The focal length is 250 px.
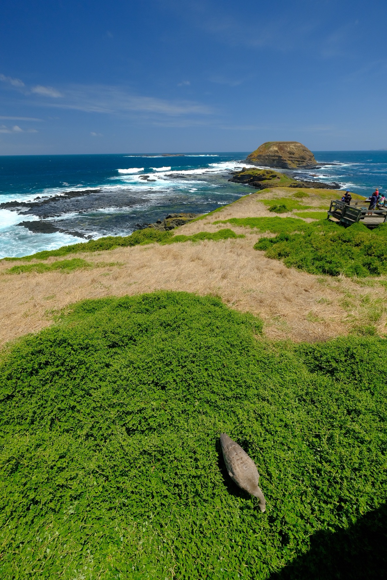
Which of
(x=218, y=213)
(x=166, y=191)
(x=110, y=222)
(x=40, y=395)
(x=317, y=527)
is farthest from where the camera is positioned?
(x=166, y=191)

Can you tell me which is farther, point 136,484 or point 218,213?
point 218,213

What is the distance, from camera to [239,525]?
4.16m

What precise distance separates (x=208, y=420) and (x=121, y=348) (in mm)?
3452

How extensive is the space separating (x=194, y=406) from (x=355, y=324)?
6.52m

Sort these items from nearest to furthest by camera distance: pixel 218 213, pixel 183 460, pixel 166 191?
pixel 183 460
pixel 218 213
pixel 166 191

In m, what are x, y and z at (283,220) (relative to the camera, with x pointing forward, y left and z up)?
(25.11, -9.19, 7.08)

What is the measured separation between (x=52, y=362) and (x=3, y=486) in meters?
2.84

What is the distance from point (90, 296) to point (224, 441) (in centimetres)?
860

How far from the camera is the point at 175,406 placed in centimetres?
587

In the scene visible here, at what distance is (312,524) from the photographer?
4.07 m

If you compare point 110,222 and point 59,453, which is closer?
point 59,453

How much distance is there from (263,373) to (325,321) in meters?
3.84

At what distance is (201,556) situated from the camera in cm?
385

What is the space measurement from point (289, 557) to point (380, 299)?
9.50 meters

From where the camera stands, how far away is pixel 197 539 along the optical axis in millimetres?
4008

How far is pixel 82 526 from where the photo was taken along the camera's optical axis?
414 centimetres

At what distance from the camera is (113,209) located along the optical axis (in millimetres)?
47375

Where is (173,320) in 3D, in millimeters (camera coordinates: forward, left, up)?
(8781, 708, -1094)

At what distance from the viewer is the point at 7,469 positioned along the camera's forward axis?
15.5 feet

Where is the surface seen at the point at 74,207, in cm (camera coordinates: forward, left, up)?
(4897, 2372, 1654)

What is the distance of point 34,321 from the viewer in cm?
925

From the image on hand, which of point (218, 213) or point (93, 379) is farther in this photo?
point (218, 213)
